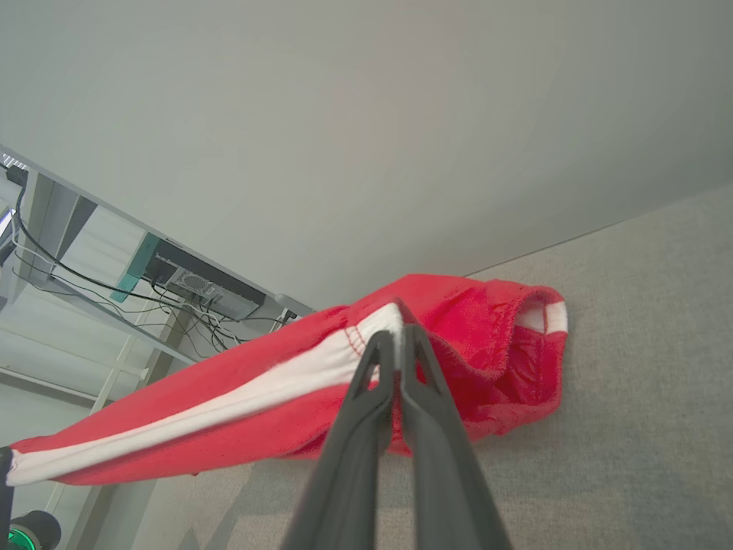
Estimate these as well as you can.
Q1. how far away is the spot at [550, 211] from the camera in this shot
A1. 50.6 cm

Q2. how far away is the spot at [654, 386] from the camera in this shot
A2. 18.8 cm

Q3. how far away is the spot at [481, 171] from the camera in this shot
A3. 48.2 cm

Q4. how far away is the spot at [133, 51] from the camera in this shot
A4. 42.6 cm

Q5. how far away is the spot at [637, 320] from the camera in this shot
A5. 21.3 cm

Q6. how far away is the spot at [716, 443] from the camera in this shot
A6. 15.6 cm

